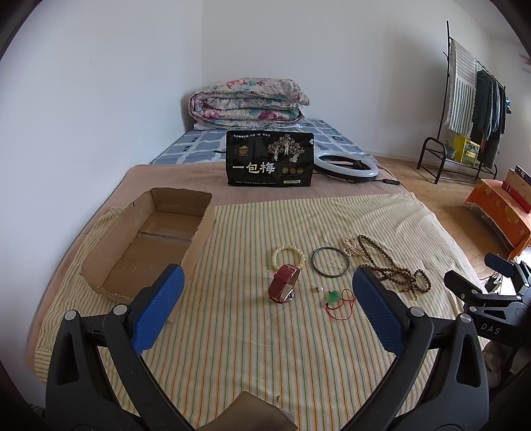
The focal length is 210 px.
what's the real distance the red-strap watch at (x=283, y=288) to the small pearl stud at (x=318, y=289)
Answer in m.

It comes to 0.07 meters.

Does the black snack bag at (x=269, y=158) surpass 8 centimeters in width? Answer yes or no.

yes

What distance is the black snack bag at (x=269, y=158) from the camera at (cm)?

It's 54 centimeters away.

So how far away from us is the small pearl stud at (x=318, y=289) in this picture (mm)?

Its depth is about 294 millimeters.

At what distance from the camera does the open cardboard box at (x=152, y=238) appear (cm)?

It's 36 centimeters away.

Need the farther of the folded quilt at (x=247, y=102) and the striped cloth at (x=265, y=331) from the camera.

That's the folded quilt.

